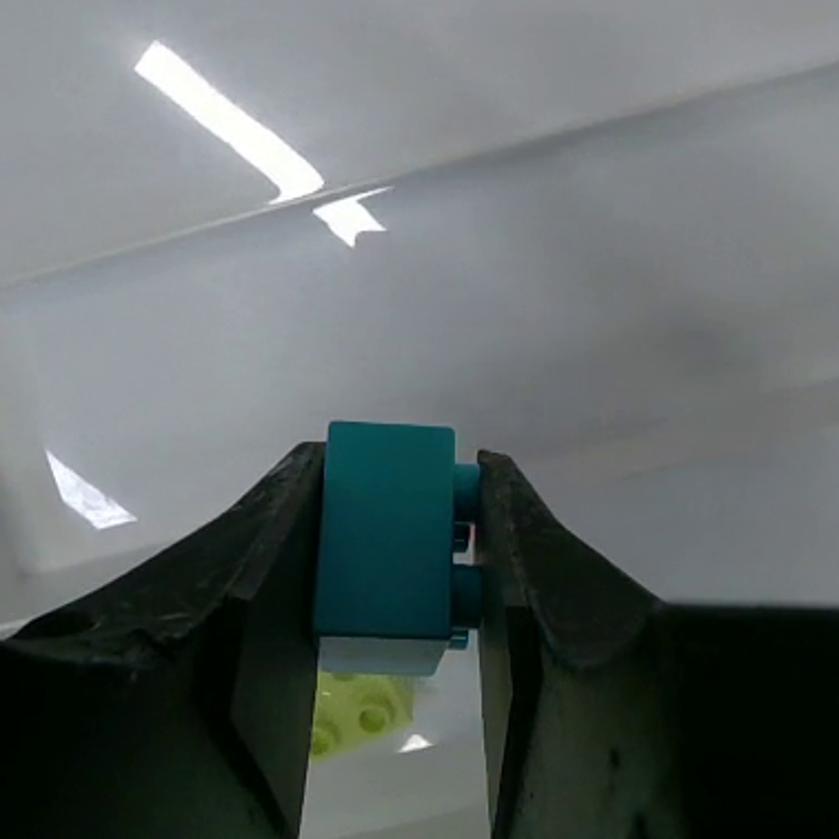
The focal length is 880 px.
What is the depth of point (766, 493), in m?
0.234
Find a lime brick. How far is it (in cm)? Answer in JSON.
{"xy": [360, 711], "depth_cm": 22.5}
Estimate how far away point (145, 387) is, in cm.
22.9
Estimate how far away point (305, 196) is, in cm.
21.7
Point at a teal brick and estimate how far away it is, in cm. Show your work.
Pixel: (387, 549)
Edge pixels: (394, 673), (405, 424)
Apparent span = sqrt((405 - 394)^2 + (673 - 424)^2) = 249 px
Actual span ≈ 3.7 cm
Depth = focal length * actual span / apparent span = 880 * 3.7 / 249 = 13.1 cm
